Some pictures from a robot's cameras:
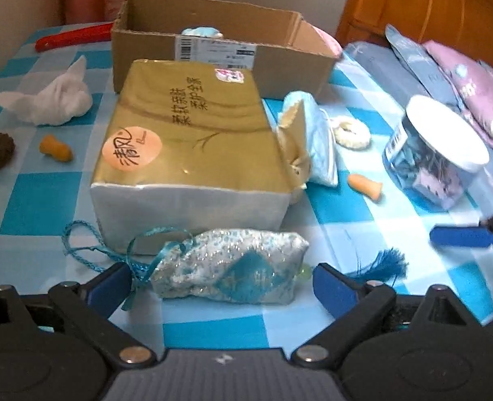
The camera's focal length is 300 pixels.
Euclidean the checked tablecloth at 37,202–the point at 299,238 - 6.7 inches
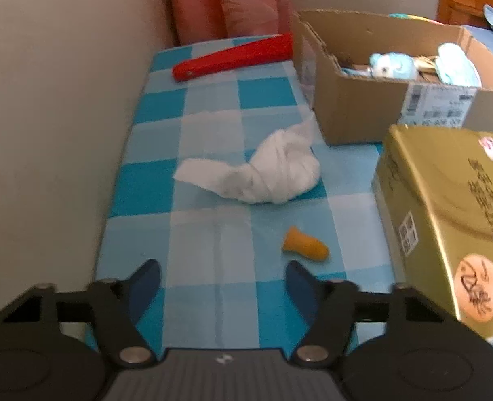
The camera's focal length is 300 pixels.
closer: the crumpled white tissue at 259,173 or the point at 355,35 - The crumpled white tissue at 259,173
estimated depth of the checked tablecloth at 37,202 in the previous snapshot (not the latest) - 6.6 inches
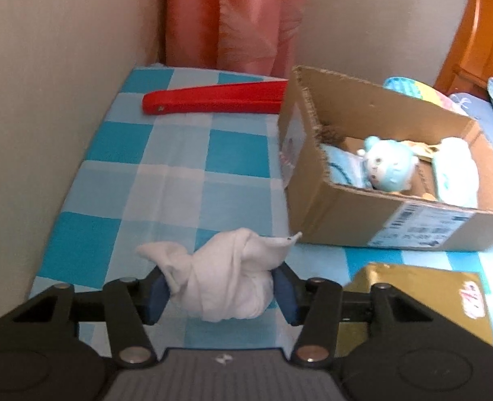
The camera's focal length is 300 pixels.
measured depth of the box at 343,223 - 7.4 inches
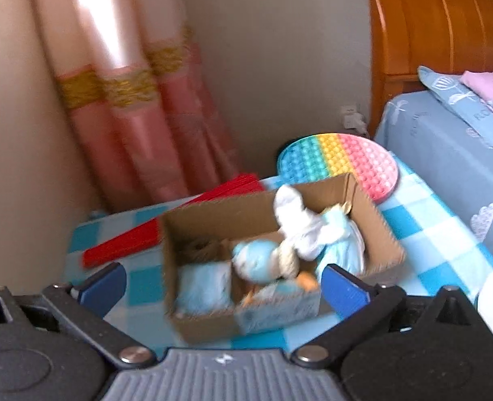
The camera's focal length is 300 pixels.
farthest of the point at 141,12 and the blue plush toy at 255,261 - The point at 141,12
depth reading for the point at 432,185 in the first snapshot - 9.4 inches
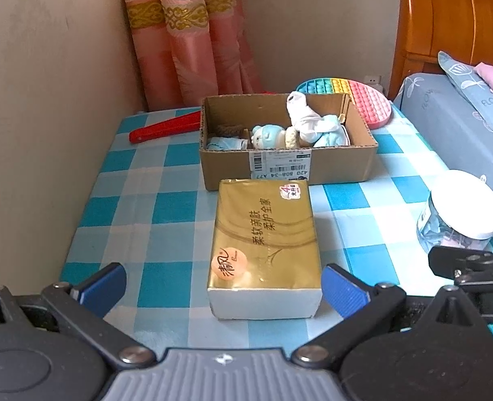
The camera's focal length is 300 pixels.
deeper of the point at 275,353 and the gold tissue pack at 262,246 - The gold tissue pack at 262,246
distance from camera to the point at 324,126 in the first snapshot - 9.6 inches
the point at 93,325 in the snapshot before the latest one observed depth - 2.7 inches
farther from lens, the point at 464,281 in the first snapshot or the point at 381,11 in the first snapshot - The point at 381,11 in the first snapshot
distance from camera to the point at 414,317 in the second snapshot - 3.0 inches
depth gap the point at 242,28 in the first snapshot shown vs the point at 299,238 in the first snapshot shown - 8.3 inches
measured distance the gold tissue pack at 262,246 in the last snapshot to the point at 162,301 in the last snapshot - 4.7 inches
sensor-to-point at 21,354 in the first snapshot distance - 1.9 inches
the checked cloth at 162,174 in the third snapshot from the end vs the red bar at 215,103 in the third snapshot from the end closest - The checked cloth
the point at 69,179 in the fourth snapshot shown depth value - 17.8 inches
